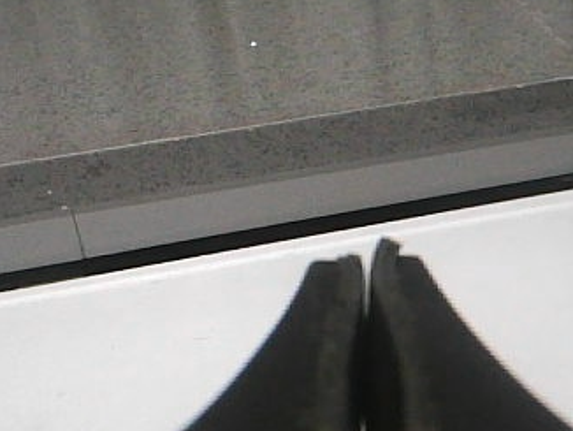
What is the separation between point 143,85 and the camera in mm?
668

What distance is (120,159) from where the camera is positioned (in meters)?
0.585

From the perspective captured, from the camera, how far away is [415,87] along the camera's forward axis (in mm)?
602

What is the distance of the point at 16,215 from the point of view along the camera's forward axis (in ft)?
1.966

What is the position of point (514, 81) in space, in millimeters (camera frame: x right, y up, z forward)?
(160, 93, 590)

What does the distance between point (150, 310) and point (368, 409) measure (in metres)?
0.492

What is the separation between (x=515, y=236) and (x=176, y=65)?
11.81 inches

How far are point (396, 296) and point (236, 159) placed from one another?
496mm

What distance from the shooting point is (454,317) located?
0.316 feet

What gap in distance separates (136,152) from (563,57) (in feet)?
1.030

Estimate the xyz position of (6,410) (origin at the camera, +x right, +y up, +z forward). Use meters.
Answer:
(-0.157, -0.108, 0.525)

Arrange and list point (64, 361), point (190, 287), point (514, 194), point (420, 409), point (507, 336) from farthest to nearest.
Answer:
point (514, 194) → point (190, 287) → point (64, 361) → point (507, 336) → point (420, 409)

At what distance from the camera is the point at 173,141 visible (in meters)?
0.582

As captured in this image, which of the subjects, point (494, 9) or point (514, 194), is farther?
point (494, 9)

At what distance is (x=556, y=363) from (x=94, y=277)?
0.318 metres

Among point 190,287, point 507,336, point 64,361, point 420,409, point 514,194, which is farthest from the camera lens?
point 514,194

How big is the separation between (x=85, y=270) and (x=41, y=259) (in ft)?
0.099

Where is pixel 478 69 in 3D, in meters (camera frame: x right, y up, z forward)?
(0.141, 0.106, 0.616)

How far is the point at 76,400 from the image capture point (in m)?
0.524

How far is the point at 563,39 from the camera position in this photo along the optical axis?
0.645m

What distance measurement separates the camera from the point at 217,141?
1.920 ft

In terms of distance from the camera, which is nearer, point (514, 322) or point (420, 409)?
point (420, 409)
